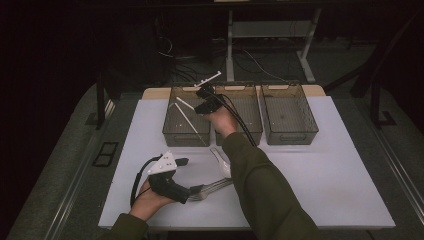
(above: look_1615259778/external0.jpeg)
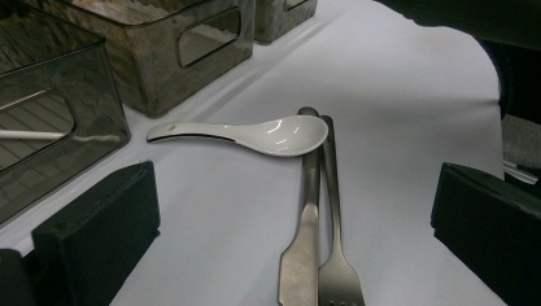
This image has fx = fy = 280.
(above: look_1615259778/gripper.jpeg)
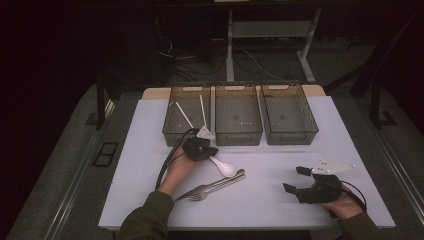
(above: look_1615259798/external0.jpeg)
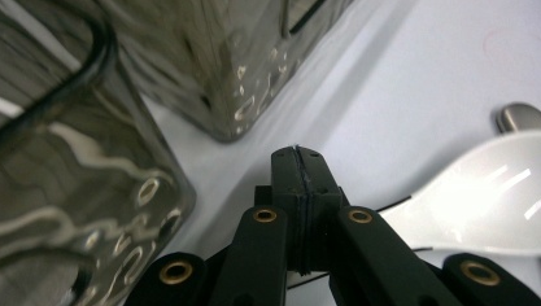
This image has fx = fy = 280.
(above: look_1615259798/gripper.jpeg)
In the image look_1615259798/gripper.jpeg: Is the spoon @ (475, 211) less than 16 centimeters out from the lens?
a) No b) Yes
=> b
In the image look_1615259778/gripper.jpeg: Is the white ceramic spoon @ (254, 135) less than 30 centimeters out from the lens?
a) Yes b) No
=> a
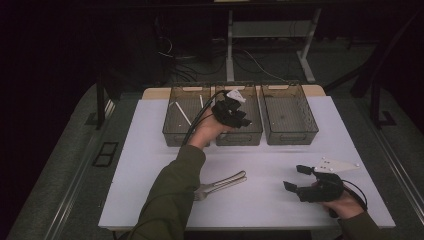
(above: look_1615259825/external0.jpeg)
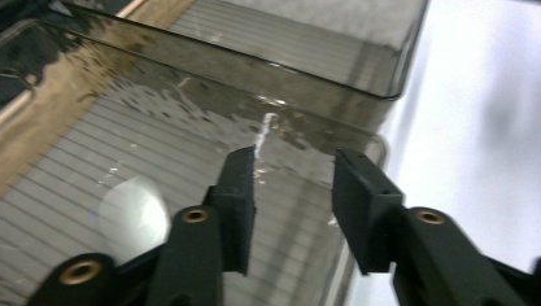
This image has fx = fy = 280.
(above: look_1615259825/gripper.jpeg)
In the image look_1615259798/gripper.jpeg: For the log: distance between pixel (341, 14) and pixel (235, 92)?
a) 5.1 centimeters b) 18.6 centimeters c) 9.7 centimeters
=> c
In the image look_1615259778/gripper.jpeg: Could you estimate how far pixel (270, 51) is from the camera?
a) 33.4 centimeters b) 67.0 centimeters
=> a
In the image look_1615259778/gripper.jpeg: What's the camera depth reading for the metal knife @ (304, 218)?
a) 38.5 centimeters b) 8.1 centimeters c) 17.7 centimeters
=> c
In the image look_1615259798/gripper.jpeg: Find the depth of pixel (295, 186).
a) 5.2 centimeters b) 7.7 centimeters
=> b
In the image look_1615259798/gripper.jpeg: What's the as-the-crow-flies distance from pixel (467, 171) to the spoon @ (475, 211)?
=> 1.6 centimeters.
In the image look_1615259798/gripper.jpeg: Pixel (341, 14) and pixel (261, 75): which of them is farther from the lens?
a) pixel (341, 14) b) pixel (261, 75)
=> a
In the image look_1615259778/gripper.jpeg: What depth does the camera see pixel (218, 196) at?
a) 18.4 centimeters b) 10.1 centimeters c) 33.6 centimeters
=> a
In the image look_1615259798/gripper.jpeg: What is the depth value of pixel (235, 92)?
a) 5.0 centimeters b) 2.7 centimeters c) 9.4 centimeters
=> c
